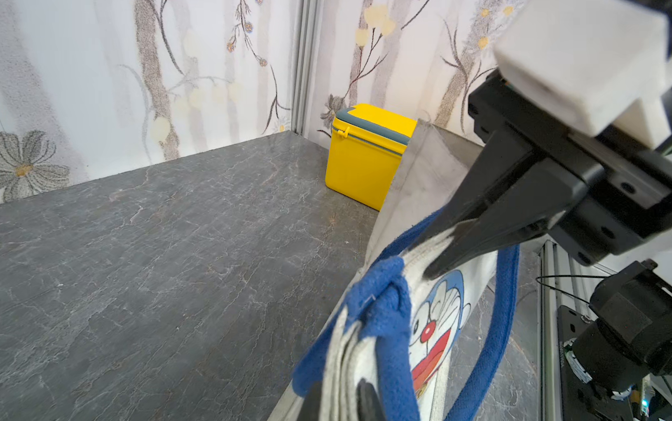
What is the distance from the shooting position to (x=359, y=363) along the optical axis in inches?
3.41

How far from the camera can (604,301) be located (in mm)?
311

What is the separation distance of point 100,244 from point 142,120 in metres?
0.248

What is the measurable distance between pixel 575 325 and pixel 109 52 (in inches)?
32.02

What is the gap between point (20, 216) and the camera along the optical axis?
0.375m

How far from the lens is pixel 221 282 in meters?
0.356

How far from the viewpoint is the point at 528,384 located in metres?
0.335

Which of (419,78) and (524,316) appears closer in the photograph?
(524,316)

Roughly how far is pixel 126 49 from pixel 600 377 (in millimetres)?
793

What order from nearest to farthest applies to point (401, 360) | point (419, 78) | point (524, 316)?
point (401, 360), point (524, 316), point (419, 78)

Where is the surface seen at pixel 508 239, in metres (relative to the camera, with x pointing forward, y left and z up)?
(0.129, -0.082, -0.013)

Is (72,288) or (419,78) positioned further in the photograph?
(419,78)

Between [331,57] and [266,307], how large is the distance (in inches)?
23.87

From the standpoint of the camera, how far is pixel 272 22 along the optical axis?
62.6 centimetres

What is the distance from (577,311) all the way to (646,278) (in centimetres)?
18.9

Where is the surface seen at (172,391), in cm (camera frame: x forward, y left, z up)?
(26.1, 14.9, -15.4)

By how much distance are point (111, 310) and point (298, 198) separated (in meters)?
0.306

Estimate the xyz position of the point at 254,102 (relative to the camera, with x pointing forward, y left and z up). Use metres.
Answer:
(0.682, 0.200, 0.252)

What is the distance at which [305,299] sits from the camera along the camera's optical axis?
0.361 m

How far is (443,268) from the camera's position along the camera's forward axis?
0.132m

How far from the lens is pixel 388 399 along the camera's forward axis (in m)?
0.089

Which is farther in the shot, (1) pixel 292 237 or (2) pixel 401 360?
(1) pixel 292 237

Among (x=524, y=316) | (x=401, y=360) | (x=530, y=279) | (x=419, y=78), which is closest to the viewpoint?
(x=401, y=360)
